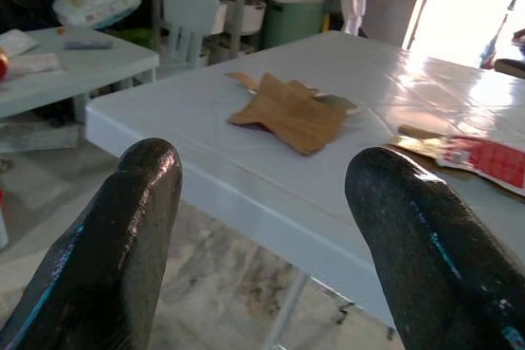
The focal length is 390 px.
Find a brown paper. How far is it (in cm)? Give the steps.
Position in the image: (307, 123)
Edges: (254, 97), (336, 133)
Span in the image = √((336 - 254)² + (133 - 97)²) = 90 px
Physical span ≈ 10.6 cm
Distance from the camera = focal length · physical span / span in the image = 390 · 10.6 / 90 = 45.9 cm
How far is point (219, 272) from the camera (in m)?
1.166
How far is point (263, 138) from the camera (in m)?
0.421
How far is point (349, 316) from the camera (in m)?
1.086
